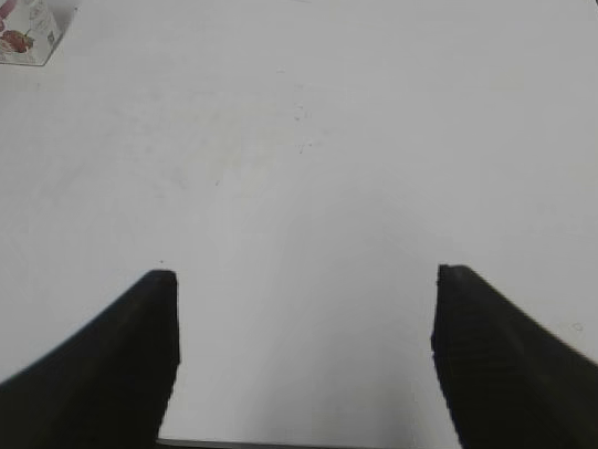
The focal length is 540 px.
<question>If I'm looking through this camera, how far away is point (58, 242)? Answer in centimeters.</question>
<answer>Approx. 39.7 centimeters</answer>
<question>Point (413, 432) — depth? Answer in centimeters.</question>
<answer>Approx. 33.4 centimeters</answer>
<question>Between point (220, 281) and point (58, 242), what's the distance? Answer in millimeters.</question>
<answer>Approx. 121 millimeters</answer>
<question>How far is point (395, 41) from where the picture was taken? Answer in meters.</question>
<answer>Approx. 0.531 meters</answer>
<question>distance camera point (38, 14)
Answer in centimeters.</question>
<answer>Approx. 46.7 centimeters</answer>
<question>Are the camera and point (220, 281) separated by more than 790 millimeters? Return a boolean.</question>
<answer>False</answer>
